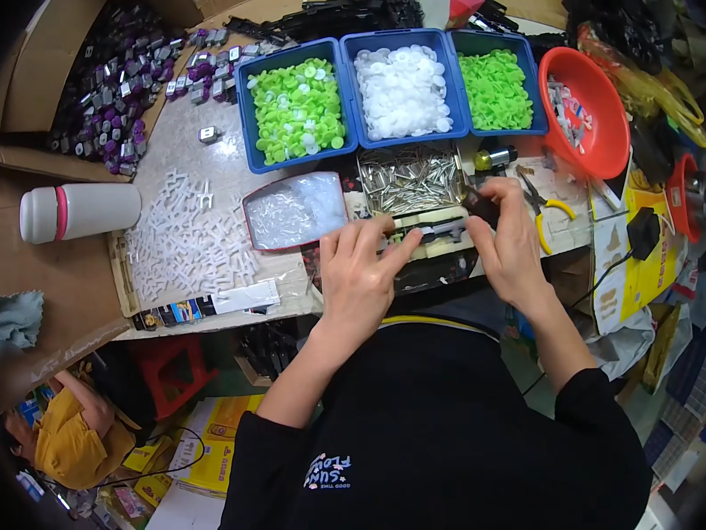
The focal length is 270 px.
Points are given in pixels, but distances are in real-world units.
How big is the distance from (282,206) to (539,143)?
363mm

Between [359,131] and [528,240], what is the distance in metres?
0.199

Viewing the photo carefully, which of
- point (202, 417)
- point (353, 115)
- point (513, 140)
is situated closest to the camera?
point (353, 115)

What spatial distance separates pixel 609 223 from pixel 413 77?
38.9cm

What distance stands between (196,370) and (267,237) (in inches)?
38.97

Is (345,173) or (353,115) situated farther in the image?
(345,173)

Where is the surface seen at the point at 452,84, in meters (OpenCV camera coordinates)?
(0.107, -0.199, 0.234)

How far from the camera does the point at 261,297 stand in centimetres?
34.0

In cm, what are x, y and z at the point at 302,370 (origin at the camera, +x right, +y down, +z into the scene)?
(-5.6, 11.4, 27.5)

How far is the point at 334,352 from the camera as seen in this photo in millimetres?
263

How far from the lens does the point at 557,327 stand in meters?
0.226

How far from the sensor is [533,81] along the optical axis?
222mm

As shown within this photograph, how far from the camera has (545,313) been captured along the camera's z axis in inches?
8.83

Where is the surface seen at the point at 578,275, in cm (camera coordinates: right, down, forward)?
(45.9, 2.4, 41.1)

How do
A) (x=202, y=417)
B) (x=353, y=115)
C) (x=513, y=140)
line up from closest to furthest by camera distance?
(x=353, y=115) → (x=513, y=140) → (x=202, y=417)

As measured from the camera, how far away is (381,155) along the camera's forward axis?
0.958 ft

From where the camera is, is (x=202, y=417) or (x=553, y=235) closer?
(x=553, y=235)

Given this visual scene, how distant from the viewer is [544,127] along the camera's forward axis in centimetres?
24.3

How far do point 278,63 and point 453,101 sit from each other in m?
0.204

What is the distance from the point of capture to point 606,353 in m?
0.522

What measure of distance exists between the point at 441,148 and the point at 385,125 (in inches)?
2.89

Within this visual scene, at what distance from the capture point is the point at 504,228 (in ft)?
0.702
